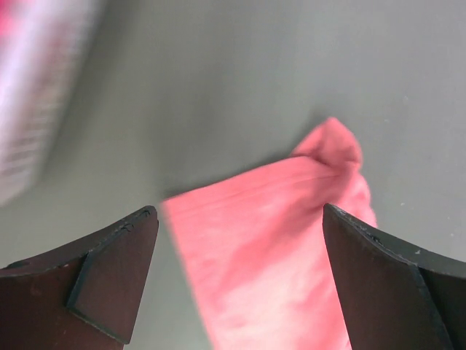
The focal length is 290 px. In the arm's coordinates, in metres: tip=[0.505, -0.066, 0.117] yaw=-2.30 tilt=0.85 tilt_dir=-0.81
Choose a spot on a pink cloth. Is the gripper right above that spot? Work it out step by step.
Pink cloth: at (246, 231)
Spot straight below the gripper: (230, 196)
Gap right in the image ≈ 0.013 m
Gap up in the image ≈ -0.029 m
Image right, in the arm's axes = (cos(yaw), sin(yaw)) = (cos(-2.30), sin(-2.30)) = (-0.666, -0.746)
Image up, in the arm's axes = (-sin(yaw), cos(yaw)) = (0.746, -0.666)
Move = gap right × image right + gap up × image up = 0.013 × (-0.666, -0.746) + (-0.029) × (0.746, -0.666) = (-0.030, 0.010) m
Target = tip + move = (0.505, -0.066) + (-0.030, 0.010) = (0.475, -0.056) m
Length of the move = √((-0.030)² + 0.010²) = 0.032 m
Lined up (within 0.02 m)? 0.032 ≥ 0.02, so no
